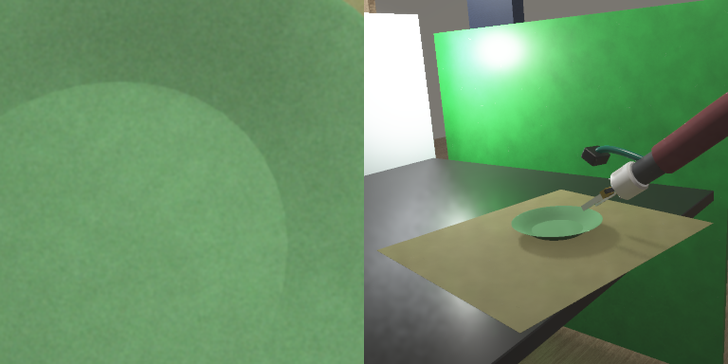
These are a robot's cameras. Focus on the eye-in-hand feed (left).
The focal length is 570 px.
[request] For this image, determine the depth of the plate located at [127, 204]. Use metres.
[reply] About 0.160 m
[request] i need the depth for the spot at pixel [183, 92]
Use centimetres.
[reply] About 17.4 cm
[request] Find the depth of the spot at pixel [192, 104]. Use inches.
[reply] About 6.7 in
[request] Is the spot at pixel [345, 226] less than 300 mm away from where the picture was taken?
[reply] Yes
